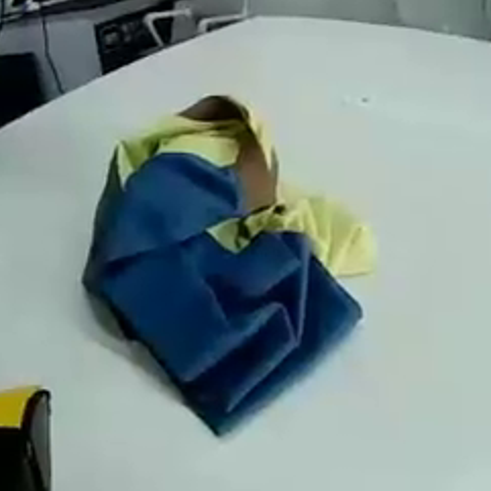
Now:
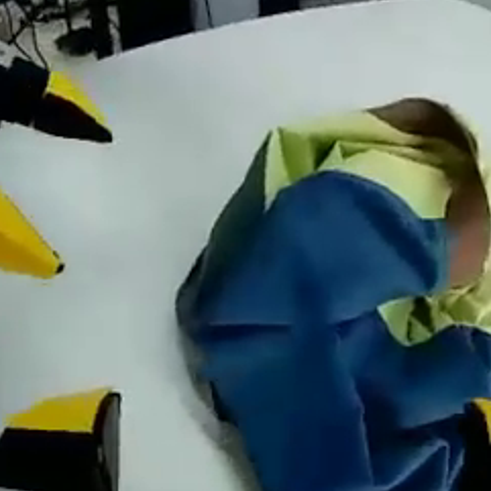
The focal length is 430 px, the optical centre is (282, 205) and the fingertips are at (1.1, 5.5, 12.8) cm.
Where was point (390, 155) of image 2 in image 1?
[196, 137]
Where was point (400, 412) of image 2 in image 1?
[242, 290]
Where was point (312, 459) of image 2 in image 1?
[189, 332]
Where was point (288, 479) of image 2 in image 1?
[179, 352]
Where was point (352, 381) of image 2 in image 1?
[201, 276]
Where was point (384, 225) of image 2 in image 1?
[195, 175]
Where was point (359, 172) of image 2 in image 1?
[175, 149]
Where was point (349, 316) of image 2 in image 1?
[187, 236]
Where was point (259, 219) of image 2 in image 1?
[120, 197]
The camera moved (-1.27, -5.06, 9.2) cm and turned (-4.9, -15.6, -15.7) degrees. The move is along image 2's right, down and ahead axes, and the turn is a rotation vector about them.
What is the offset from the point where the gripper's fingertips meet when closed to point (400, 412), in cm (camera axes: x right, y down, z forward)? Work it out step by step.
Match in image 1: (242, 290)
Lens distortion: too large to triangulate
Depth ≈ 14.2 cm
Right of the camera ≈ 4.4 cm
Down from the camera ≈ 7.7 cm
From the fingertips = (right, down, depth) - fingertips = (4.4, 7.7, 14.2) - (1.1, 5.5, 12.8) = (3.3, 2.2, 1.4) cm
Between the fingers? no
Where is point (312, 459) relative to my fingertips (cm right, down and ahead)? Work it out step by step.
Match in image 1: (189, 332)
Lens distortion: too large to triangulate
Depth ≈ 13.5 cm
Right of the camera ≈ 1.1 cm
Down from the camera ≈ 9.1 cm
From the fingertips = (right, down, depth) - fingertips = (1.1, 9.1, 13.5) - (1.1, 5.5, 12.8) = (0.0, 3.6, 0.7) cm
Between the fingers? no
